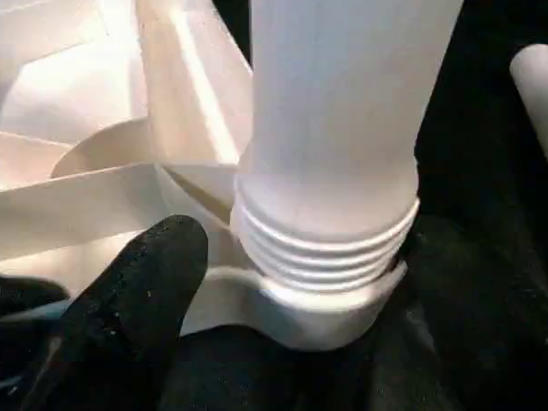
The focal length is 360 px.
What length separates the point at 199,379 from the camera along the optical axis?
0.468 ft

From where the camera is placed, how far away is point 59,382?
5.2 cm

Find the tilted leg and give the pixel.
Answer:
(340, 123)

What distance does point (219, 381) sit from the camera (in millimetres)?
142

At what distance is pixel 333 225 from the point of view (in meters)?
0.07

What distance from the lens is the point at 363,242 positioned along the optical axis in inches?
2.98

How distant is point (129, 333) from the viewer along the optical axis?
63 millimetres

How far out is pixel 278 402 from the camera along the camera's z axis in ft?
0.45
